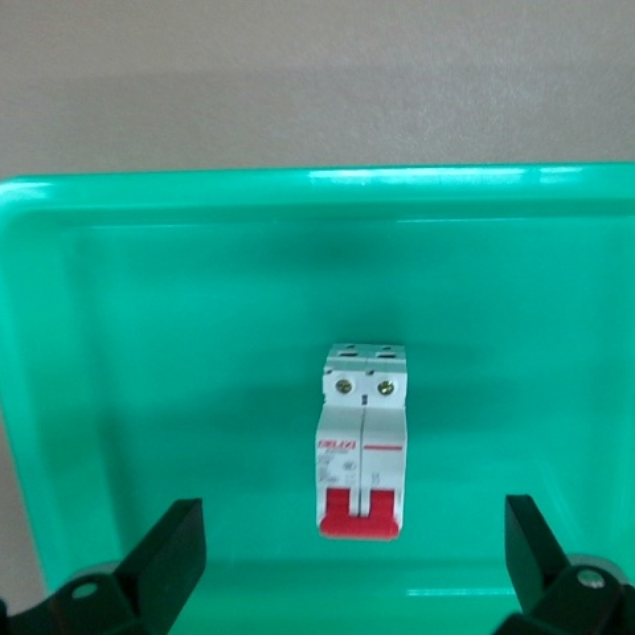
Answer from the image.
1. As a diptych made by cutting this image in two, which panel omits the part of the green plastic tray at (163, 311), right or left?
Right.
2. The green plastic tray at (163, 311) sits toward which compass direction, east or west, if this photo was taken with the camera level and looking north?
West.
